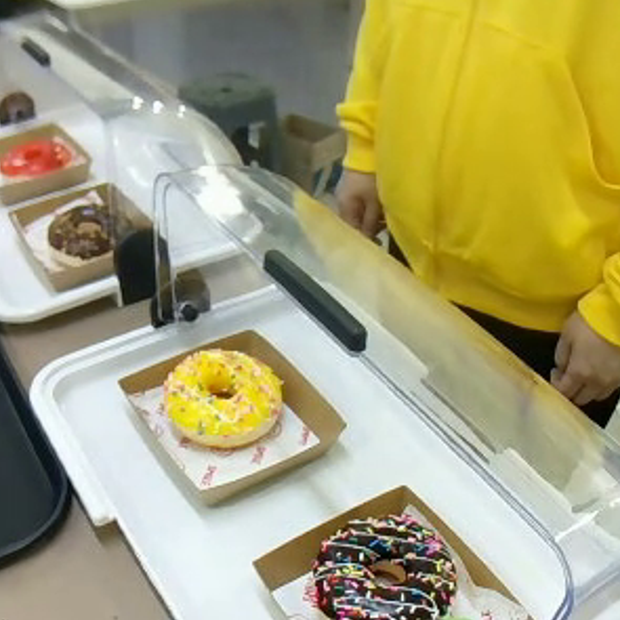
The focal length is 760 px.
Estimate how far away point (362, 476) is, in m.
0.57
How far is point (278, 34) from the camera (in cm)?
254.4
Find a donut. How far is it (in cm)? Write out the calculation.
Location: (383, 574)
Opposite edges: (314, 580), (455, 580)
Span in pixels = 455 - 314 = 141 px
True span ~ 9.0 cm
Depth = focal length * true span / span in pixels = 760 * 9.0 / 141 = 48.5 cm
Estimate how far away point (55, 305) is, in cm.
70.0
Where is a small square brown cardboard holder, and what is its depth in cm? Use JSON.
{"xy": [303, 400], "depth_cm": 60.4}
